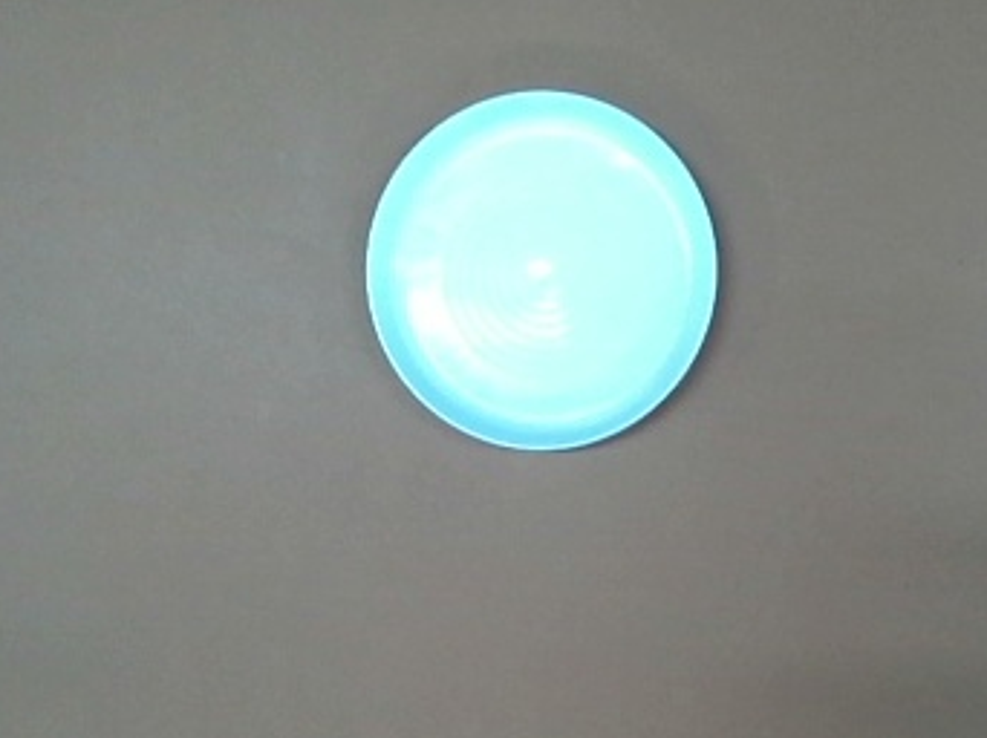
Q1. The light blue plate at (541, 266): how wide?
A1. Around 7.3 inches across.

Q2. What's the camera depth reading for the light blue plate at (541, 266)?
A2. 23.6 inches or so.

